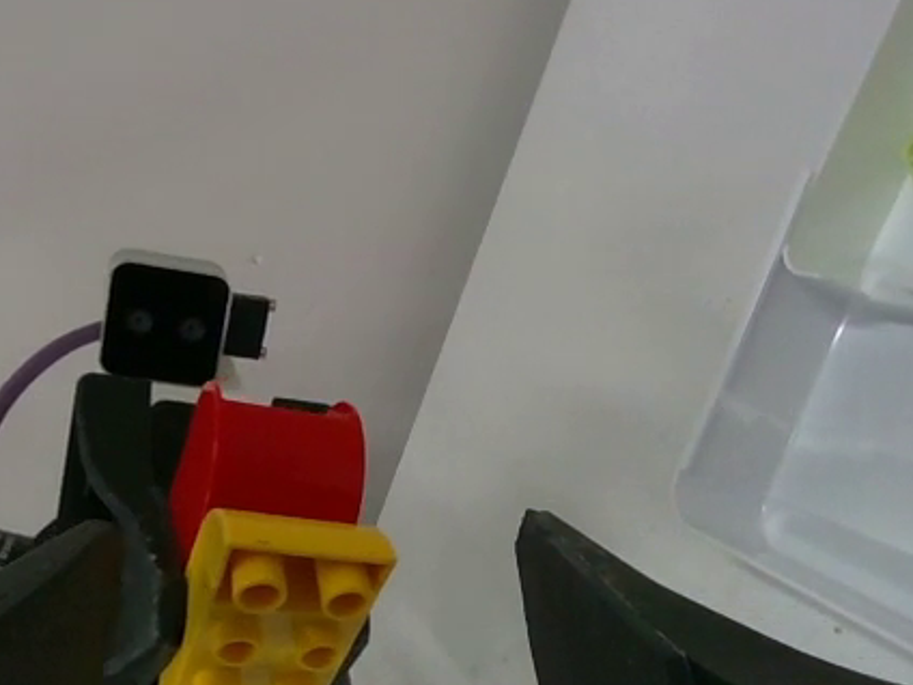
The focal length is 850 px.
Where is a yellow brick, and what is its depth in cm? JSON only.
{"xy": [281, 586], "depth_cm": 15.2}
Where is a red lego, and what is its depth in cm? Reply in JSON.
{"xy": [270, 459], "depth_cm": 17.2}
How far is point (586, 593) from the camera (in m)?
0.108
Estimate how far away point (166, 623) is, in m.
0.167
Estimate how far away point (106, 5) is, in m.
0.661
